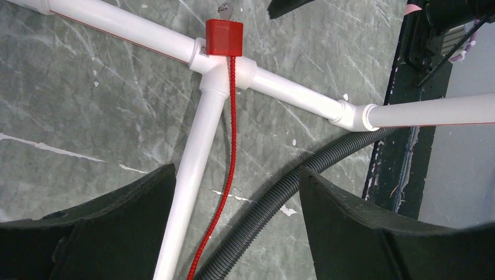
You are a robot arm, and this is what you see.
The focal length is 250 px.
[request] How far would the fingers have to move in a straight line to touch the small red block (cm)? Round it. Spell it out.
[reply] Fourteen centimetres.
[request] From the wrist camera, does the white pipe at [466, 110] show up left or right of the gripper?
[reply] Right.
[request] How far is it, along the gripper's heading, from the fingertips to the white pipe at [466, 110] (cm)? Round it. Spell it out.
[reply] Seven centimetres.
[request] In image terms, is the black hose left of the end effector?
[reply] Yes.
